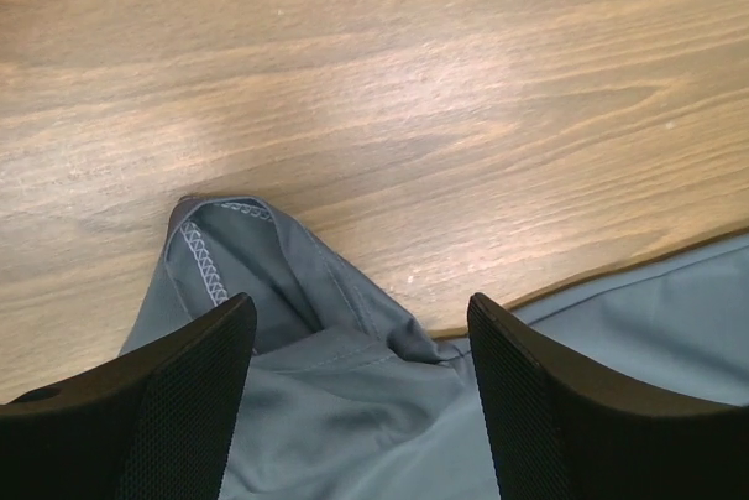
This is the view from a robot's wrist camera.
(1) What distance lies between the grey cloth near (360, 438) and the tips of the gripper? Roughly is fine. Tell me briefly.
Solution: About 109 mm from the grey cloth near (360, 438).
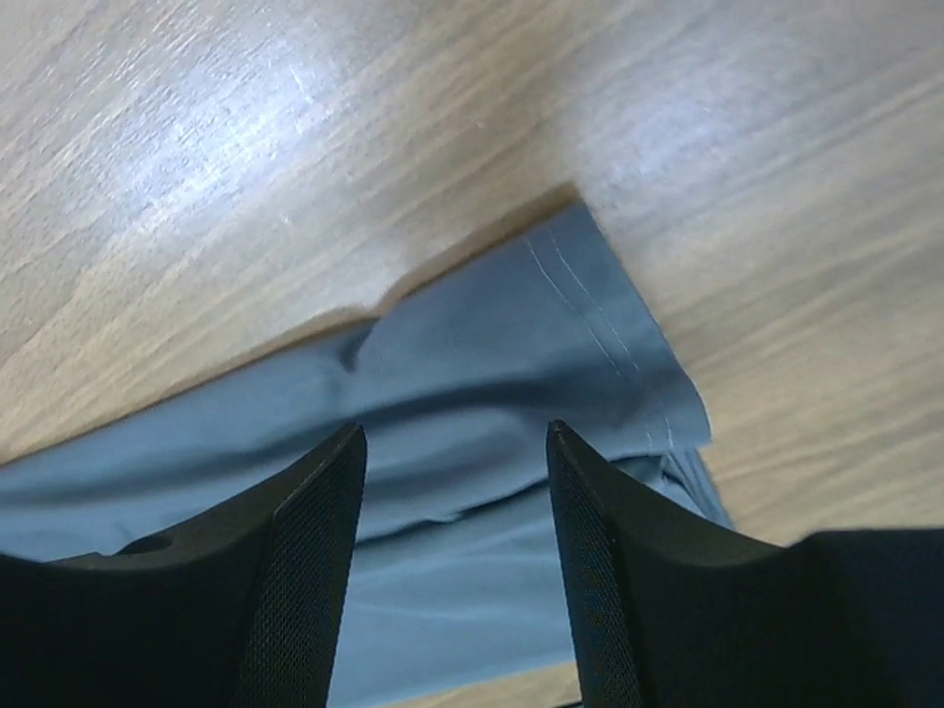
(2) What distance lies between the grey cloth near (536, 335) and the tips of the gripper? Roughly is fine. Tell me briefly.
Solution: About 53 mm from the grey cloth near (536, 335).
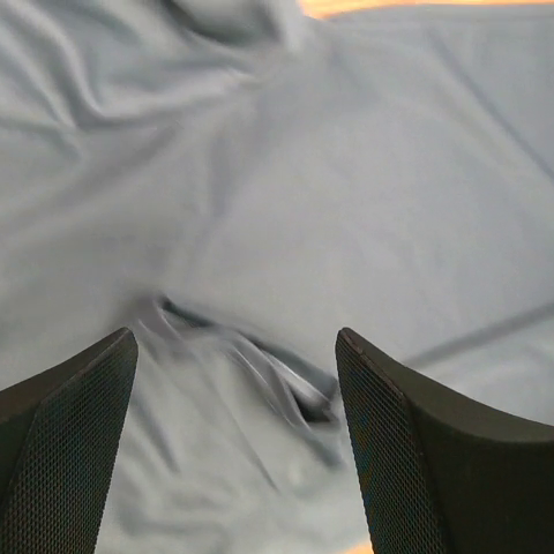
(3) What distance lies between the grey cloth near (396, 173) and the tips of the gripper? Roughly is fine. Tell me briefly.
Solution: About 155 mm from the grey cloth near (396, 173).
